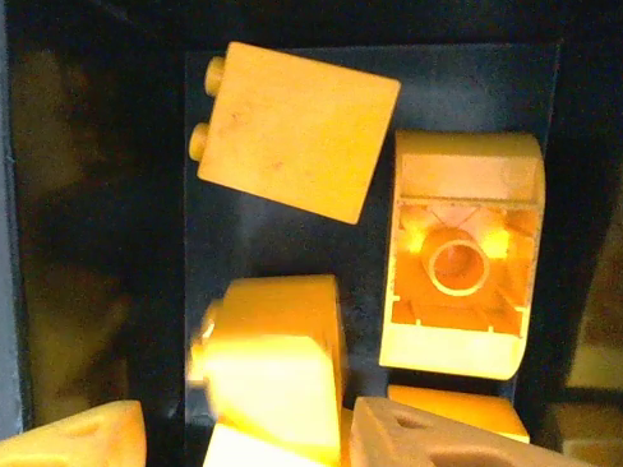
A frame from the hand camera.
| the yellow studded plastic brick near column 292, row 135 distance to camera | 11 cm |
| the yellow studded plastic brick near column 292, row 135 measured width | 4 cm |
